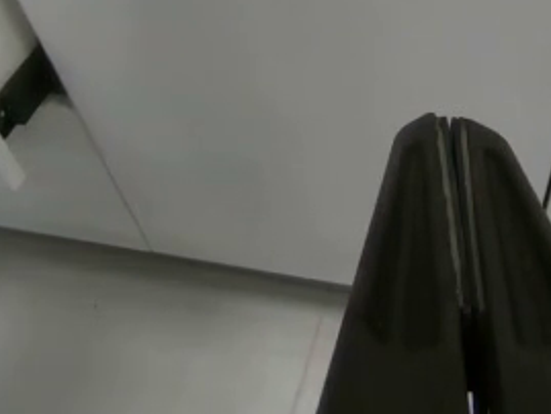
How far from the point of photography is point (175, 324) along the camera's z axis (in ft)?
2.721

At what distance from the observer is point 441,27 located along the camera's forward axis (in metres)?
0.425

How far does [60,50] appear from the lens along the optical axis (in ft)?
1.784

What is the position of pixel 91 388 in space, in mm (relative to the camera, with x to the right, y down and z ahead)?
(-197, 198, 802)

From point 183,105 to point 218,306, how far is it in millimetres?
341

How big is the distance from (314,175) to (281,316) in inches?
10.68

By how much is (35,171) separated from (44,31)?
0.210 meters

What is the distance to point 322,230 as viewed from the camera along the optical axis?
2.161ft

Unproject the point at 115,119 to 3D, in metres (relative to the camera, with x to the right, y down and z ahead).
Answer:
(-0.132, -0.075, 0.598)

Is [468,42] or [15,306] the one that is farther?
[15,306]

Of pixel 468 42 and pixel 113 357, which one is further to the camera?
pixel 113 357

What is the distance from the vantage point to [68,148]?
65.5 cm

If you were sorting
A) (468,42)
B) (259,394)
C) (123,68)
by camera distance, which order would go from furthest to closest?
(259,394), (123,68), (468,42)

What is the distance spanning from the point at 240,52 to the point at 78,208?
1.063 feet

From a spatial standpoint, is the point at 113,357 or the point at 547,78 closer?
the point at 547,78

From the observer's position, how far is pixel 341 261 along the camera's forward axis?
0.692 metres

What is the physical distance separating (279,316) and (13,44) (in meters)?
0.418

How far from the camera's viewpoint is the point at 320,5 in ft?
1.433

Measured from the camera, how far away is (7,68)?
557mm

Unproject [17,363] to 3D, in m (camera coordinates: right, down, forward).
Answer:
(-0.285, 0.176, 0.839)

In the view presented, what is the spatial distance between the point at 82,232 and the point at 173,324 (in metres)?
0.149

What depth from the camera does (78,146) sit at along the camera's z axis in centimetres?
64.7

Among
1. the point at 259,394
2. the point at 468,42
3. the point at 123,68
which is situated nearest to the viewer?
the point at 468,42
